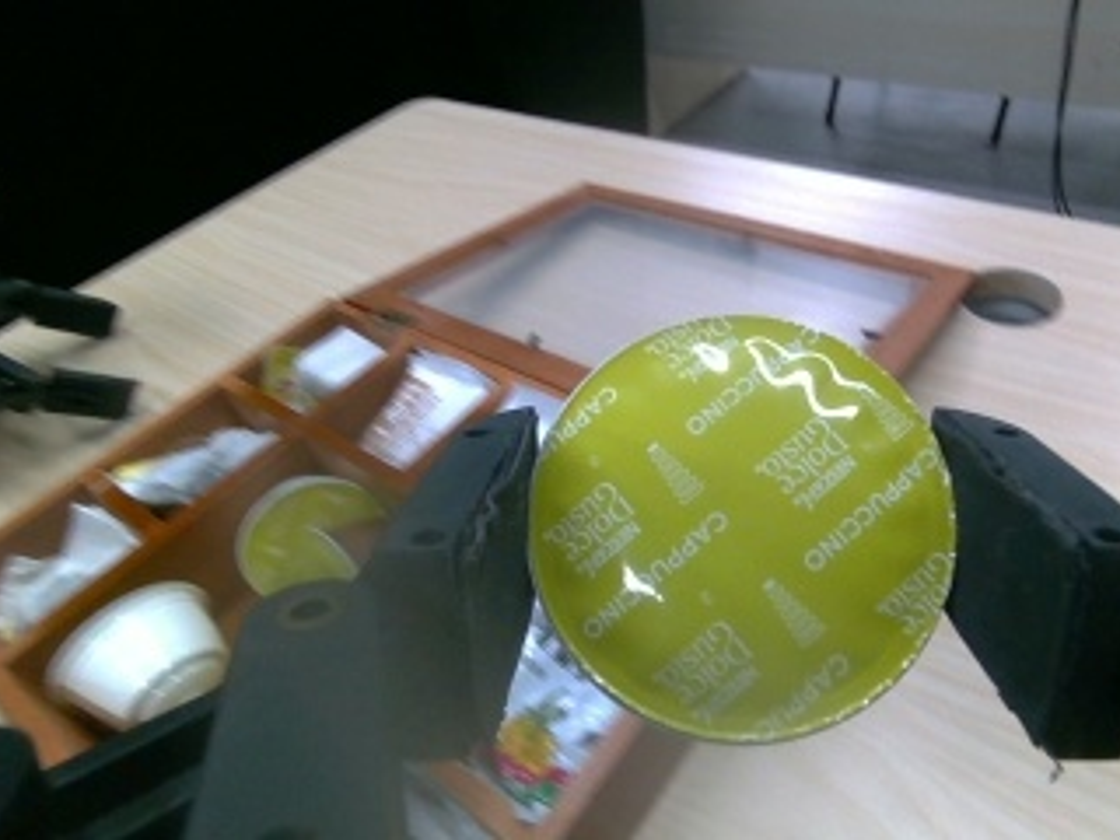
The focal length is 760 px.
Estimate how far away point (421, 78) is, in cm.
107.9
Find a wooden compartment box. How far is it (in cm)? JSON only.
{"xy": [873, 295], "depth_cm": 38.7}
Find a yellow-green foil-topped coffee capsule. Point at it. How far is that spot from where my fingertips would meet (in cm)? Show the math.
Where the fingertips would meet: pixel (727, 463), depth: about 11.2 cm
Yellow-green foil-topped coffee capsule: pixel (743, 526), depth: about 8.4 cm
Forward = object depth - fingertip depth = 8.4 - 11.2 = -2.8 cm
Right of the fingertips: about 0.0 cm
Down from the fingertips: about 0.5 cm
Straight-line distance = sqrt(forward^2 + right^2 + down^2) = sqrt((-2.8)^2 + 0.0^2 + 0.5^2) = 2.8 cm
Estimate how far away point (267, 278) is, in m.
0.510
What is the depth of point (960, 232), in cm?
43.6
